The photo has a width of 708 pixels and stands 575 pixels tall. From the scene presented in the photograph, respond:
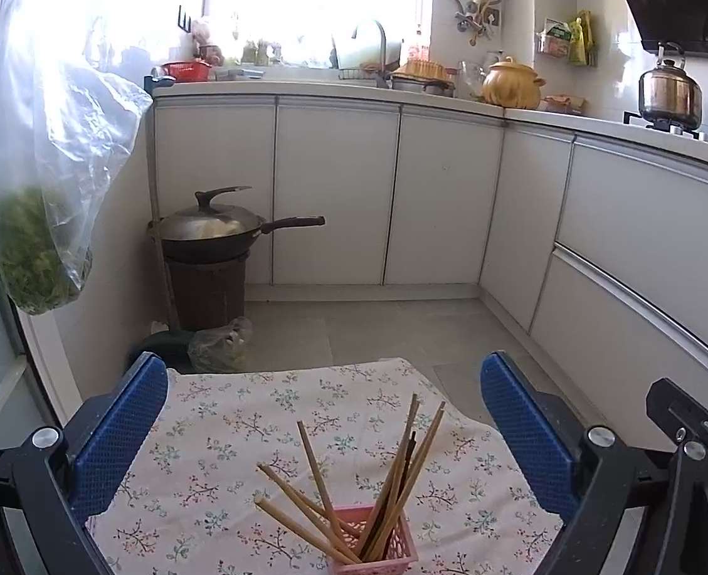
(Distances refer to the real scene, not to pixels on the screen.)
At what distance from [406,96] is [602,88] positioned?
3.156 feet

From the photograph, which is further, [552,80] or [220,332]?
[552,80]

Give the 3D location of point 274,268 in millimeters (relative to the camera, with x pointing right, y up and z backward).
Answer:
(-277, 66, -1330)

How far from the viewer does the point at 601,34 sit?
1158 millimetres

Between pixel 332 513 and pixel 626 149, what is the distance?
93.8 cm

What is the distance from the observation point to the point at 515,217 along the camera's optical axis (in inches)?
48.44

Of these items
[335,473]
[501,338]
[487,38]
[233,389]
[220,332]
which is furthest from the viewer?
[487,38]

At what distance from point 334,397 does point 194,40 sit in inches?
62.76

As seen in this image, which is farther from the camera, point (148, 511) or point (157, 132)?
point (157, 132)

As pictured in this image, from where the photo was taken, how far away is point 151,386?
101 millimetres

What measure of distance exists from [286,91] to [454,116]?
1.861 ft

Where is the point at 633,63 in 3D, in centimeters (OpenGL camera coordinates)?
(115.1, 84.1, -104.2)

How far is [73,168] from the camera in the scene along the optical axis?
240mm

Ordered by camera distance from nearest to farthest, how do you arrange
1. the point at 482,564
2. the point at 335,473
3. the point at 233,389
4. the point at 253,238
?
1. the point at 482,564
2. the point at 335,473
3. the point at 233,389
4. the point at 253,238

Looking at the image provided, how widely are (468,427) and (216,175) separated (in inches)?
40.16

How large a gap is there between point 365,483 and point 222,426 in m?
0.22

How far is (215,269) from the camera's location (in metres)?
0.99

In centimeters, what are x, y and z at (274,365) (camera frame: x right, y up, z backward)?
(-22.7, -23.1, -109.6)

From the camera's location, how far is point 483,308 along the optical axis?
1.50m

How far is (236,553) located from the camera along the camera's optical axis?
1.159ft

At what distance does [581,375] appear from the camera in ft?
3.02

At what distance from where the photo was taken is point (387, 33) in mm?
1418

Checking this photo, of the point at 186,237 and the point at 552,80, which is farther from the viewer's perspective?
the point at 552,80
